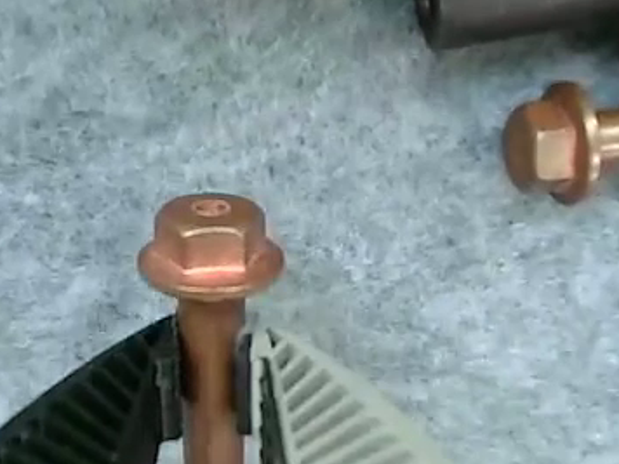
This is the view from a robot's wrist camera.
Distance of pixel <451, 228> from the lens, in inches? Return JSON.
Answer: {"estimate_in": 5.6}
which is deeper the held bolt at pixel <209, 261> or pixel <93, 105>
Return JSON.
Answer: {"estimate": "pixel <93, 105>"}
Of the two, pixel <611, 384> and pixel <482, 11>, which one is farther back? Return JSON.
Answer: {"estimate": "pixel <611, 384>"}
